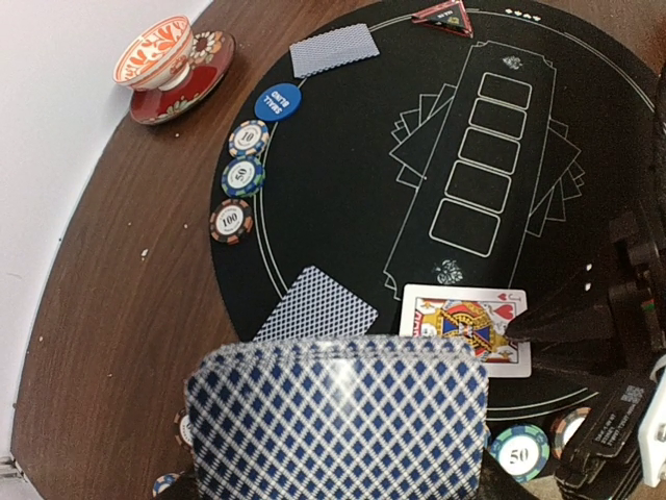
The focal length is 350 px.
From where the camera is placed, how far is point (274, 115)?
12.12 inches

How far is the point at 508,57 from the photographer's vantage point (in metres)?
0.274

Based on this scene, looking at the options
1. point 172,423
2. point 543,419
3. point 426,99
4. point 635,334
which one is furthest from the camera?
point 426,99

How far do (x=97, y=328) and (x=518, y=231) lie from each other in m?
0.399

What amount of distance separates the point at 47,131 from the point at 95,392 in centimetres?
32.0

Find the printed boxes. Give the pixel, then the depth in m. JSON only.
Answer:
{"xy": [479, 166], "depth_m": 0.250}

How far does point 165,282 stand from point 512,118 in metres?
0.337

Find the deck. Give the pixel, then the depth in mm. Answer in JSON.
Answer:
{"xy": [339, 428], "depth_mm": 57}

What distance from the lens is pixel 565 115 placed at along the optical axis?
245 millimetres

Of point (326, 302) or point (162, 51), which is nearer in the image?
point (326, 302)

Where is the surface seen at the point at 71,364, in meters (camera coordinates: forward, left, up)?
(0.298, 0.301, -0.115)

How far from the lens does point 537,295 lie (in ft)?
0.701

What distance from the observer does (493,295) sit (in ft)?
0.723

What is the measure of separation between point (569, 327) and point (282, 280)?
19.6 cm

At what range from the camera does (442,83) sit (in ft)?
0.921

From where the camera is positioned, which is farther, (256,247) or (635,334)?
(256,247)

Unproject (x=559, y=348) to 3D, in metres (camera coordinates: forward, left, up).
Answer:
(0.181, -0.132, -0.053)

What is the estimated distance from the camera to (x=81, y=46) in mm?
306

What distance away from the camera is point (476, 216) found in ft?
0.788
